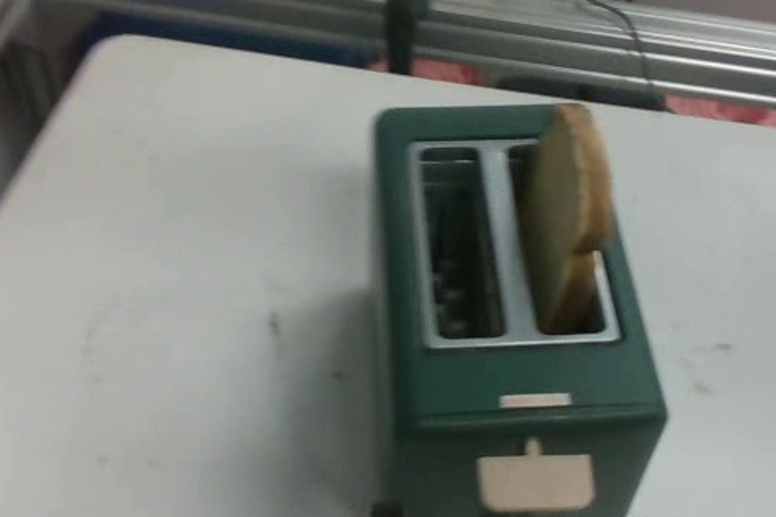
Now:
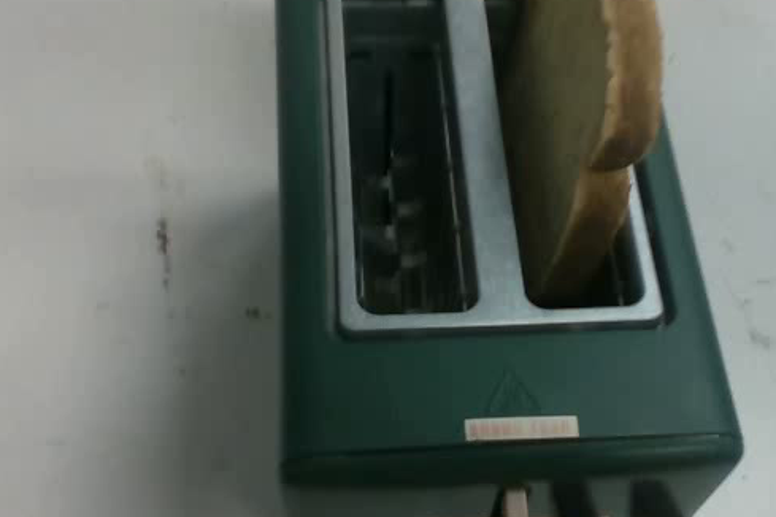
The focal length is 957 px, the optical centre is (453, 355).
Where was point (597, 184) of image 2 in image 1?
[577, 263]
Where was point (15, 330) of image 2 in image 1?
[173, 388]
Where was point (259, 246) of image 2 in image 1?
[340, 329]
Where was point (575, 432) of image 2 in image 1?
[568, 402]
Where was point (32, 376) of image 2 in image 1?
[186, 418]
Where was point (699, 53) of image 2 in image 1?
[650, 193]
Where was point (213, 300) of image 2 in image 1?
[309, 366]
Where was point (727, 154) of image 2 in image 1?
[673, 262]
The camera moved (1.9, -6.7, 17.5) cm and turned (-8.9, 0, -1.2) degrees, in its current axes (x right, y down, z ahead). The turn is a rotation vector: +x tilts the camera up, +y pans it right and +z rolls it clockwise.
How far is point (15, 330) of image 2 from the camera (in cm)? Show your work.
Same point in image 1: (173, 388)
Lens distortion: small
With the camera's turn undone = (173, 388) rotated by (8.9, 0, 1.2) degrees = (172, 233)
Disparity in x = 172 − 15 = 157 px
Pixels from centre = 172 − 453 = -281 px
Depth = (focal length × move right − pixels from centre × move ahead) ÷ disparity = (957 × 1.9 − (-281) × 17.5) ÷ 157 = (1818.3 − (-4917.5)) ÷ 157 = 6735.8 ÷ 157 = 42.9 cm
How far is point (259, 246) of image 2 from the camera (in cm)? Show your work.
Same point in image 1: (340, 329)
Lens distortion: small
With the camera's turn undone = (340, 329) rotated by (8.9, 0, 1.2) degrees = (340, 176)
Disparity in x = 340 − 259 = 81 px
Pixels from centre = 340 − 453 = -113 px
Depth = (focal length × move right − pixels from centre × move ahead) ÷ disparity = (957 × 1.9 − (-113) × 17.5) ÷ 81 = (1818.3 − (-1977.5)) ÷ 81 = 3795.8 ÷ 81 = 46.9 cm
